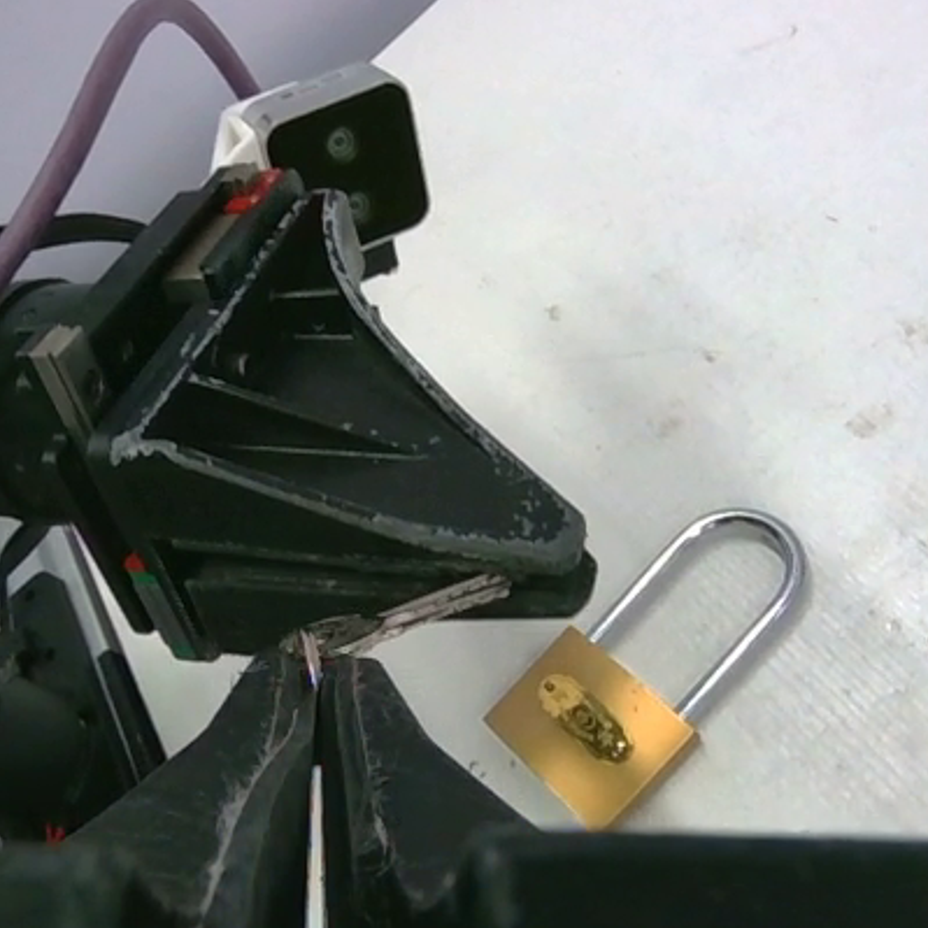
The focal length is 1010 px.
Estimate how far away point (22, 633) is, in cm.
49.2
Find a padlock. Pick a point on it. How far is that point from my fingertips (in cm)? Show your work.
Where the fingertips would meet: pixel (316, 676), depth ~ 14.9 cm
Padlock: pixel (580, 717), depth ~ 33.0 cm
Ahead = object depth - fingertip depth = 33.0 - 14.9 = 18.1 cm
Right of the fingertips ~ 8.2 cm
Down from the fingertips ~ 3.6 cm
Total distance = sqrt(ahead**2 + right**2 + down**2) = sqrt(18.1**2 + 8.2**2 + 3.6**2) = 20.2 cm
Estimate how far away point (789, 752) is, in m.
0.307
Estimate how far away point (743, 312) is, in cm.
37.6
